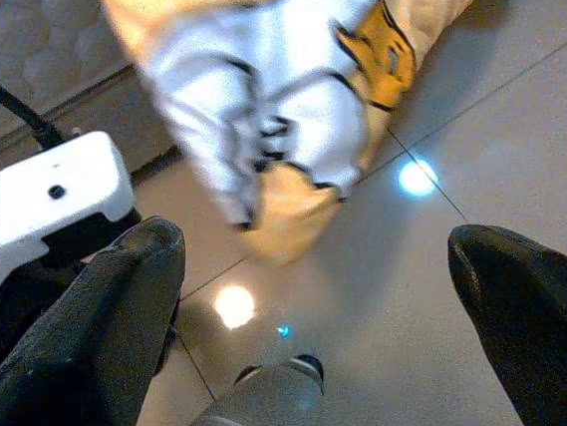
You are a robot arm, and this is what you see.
Pick the farther one: the spot at pixel 87,34 or the spot at pixel 371,100.
the spot at pixel 87,34

How far off is the spot at pixel 255,136 from whoever took this picture in metres?
0.303m

What is the distance between the camera and the spot at pixel 243,41 in metres?
0.299m

What's the straight distance from the spot at pixel 243,41 over to the spot at pixel 371,100 in metres?
0.129m

What's the length of the vector from the spot at pixel 255,136 to the spot at pixel 94,323 in metres?
0.252m

distance camera the spot at pixel 98,327
[metres]
0.063m

Tell me how far into the scene the spot at pixel 141,250 sits, measured from the camera. [metres]
0.079m

How long would a straight line from the spot at pixel 98,327 to the spot at pixel 87,34 be in metres?
0.483m

